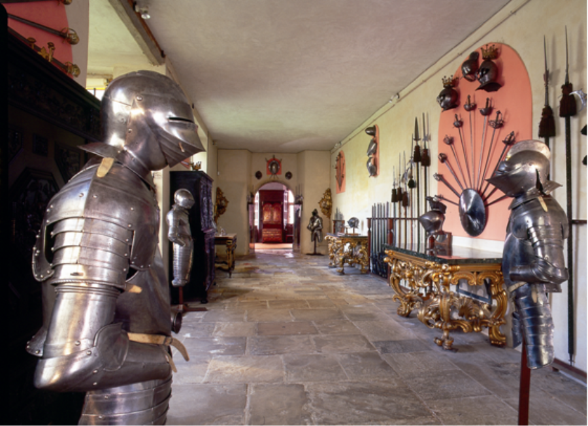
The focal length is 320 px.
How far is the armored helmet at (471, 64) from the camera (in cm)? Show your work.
Edge pixels: (474, 51), (468, 81)
Real size ~ 36.7 cm
Apparent size = sqrt((474 - 468)**2 + (81 - 51)**2) = 31 px
Depth = focal length * real size / apparent size = 320 * 36.7 / 31 = 378.8 cm
